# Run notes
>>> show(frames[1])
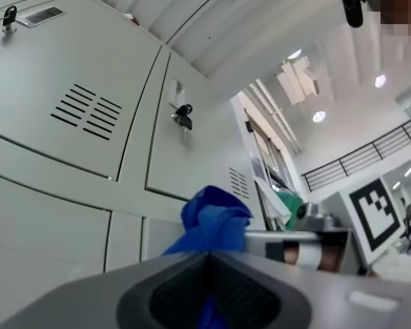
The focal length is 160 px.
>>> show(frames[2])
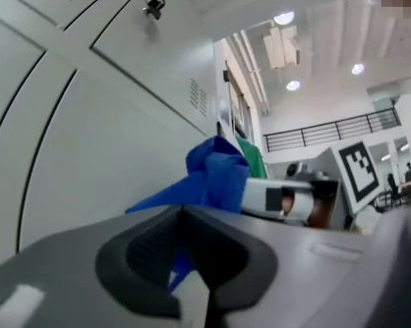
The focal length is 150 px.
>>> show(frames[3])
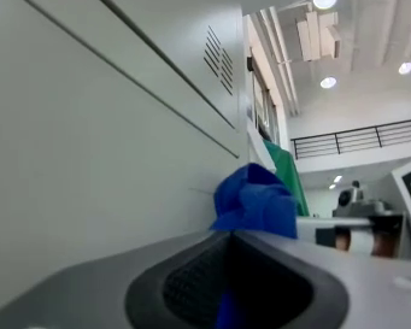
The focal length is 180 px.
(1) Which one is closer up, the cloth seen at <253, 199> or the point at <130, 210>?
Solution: the point at <130, 210>
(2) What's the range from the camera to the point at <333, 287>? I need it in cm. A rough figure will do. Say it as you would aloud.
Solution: five centimetres
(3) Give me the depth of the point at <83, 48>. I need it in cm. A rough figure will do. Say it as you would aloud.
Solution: six centimetres
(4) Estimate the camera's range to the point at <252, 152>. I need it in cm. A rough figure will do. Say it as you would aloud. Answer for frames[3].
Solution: eighty-five centimetres
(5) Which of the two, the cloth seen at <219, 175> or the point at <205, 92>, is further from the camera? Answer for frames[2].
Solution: the point at <205, 92>
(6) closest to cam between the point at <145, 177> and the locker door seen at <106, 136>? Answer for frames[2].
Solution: the locker door seen at <106, 136>
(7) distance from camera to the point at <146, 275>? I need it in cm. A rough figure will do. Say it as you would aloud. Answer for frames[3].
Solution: six centimetres
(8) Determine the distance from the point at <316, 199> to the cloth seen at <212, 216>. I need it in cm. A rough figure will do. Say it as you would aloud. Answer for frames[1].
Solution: six hundred twenty-eight centimetres
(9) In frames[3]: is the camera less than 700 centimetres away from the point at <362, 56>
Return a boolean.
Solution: true
